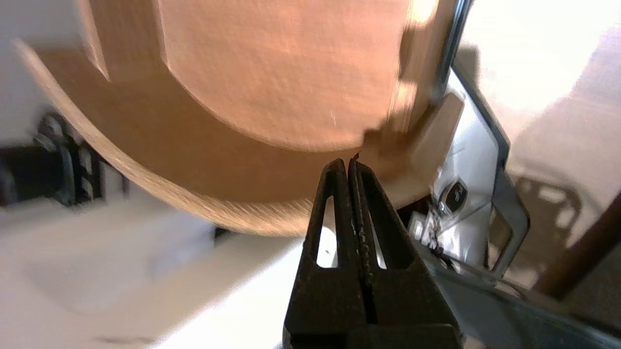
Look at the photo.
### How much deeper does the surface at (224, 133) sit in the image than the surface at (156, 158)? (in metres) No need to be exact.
0.05m

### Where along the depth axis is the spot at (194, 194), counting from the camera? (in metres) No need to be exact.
0.23m

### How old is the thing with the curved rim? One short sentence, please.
The photo can't tell me its age.

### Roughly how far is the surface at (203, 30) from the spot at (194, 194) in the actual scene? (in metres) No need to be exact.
0.16m

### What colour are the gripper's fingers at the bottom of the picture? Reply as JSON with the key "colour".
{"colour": "black"}

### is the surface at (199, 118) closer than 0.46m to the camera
Yes

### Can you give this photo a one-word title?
Gripper

